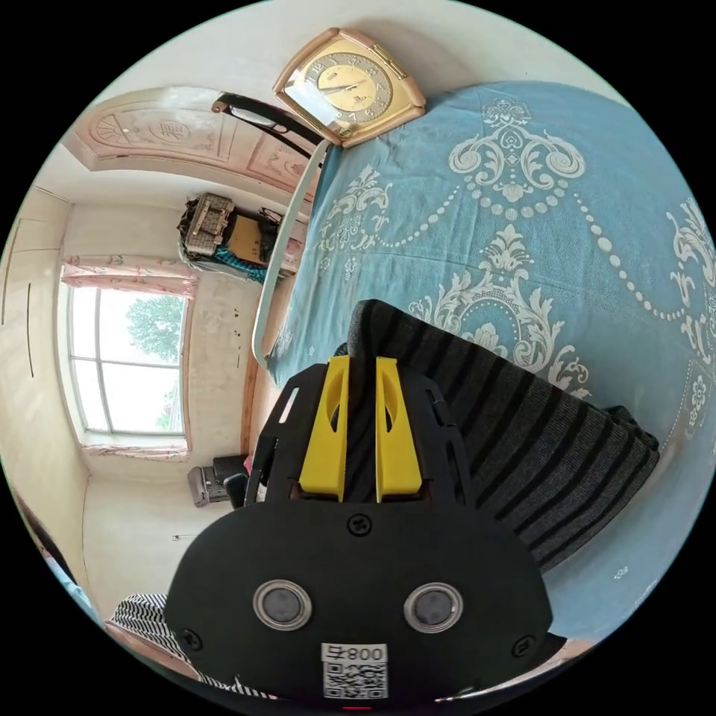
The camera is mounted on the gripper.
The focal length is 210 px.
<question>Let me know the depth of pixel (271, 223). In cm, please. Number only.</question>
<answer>180.6</answer>
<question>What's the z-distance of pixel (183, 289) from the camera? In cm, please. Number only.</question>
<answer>201.8</answer>
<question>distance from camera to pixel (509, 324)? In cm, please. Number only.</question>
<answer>24.3</answer>
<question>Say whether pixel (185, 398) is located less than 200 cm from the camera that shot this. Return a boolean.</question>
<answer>False</answer>
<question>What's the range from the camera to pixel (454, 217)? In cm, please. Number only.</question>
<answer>29.8</answer>
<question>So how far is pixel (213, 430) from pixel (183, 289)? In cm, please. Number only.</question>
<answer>235.4</answer>
